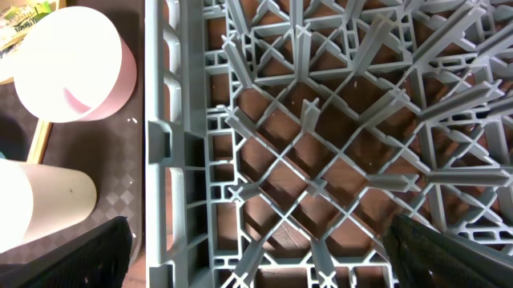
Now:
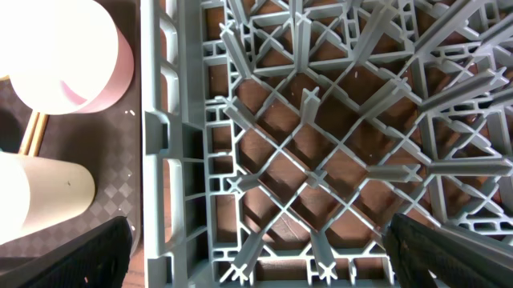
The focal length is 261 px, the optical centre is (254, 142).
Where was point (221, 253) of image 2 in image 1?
[222, 261]
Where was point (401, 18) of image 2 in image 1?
[400, 29]
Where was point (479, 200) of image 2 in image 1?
[478, 209]
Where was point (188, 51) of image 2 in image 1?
[191, 61]
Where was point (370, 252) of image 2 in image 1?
[370, 261]
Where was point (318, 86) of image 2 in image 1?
[318, 96]
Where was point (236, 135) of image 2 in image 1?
[237, 144]
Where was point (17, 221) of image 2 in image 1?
[18, 229]
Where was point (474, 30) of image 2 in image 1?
[470, 42]
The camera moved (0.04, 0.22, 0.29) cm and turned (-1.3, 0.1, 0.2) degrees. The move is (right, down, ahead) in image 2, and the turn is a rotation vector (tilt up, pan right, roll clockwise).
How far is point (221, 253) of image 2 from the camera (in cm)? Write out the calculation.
Same point in image 1: (222, 261)
Lens distortion: small
Without the rotation = (222, 261) rotated by (1.3, -0.1, -0.2) degrees = (222, 254)
Disparity in x = 222 - 221 = 1 px, too small to triangulate
Estimated depth ≈ 24.0 cm
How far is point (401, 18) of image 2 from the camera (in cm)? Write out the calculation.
Same point in image 1: (400, 29)
Lens distortion: small
Without the rotation = (400, 29) rotated by (1.3, -0.1, -0.2) degrees = (400, 21)
Disparity in y = 21 - 18 = 3 px, too small to triangulate
Estimated depth ≈ 23.4 cm
